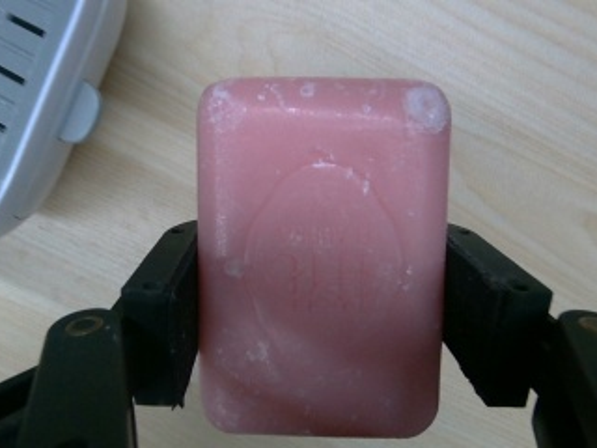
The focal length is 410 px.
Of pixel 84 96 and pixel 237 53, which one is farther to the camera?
pixel 237 53

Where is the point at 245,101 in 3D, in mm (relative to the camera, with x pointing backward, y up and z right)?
(-76, 23, -10)

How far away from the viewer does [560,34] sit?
0.568 feet

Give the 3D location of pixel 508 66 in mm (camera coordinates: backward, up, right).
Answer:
(-174, 67, 88)

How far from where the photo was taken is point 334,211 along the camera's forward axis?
3.06 inches

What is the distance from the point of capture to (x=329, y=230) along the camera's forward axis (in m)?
0.078

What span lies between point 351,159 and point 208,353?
4.9 centimetres

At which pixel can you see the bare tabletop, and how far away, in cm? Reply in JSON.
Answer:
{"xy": [577, 120], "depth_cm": 17.9}

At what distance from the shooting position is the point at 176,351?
7.1cm

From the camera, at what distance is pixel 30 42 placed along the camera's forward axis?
12.5 centimetres

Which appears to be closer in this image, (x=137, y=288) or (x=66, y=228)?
(x=137, y=288)

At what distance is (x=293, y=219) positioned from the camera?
7.8cm

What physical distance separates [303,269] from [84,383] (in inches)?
1.62

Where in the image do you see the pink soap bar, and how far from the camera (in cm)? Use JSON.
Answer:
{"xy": [321, 256], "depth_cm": 7.9}

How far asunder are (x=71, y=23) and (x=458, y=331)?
13.7cm

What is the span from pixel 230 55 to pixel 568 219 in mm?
164

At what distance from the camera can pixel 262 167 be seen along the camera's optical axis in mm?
77

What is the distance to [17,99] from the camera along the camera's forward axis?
0.411 ft

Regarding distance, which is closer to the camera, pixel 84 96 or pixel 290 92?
pixel 290 92
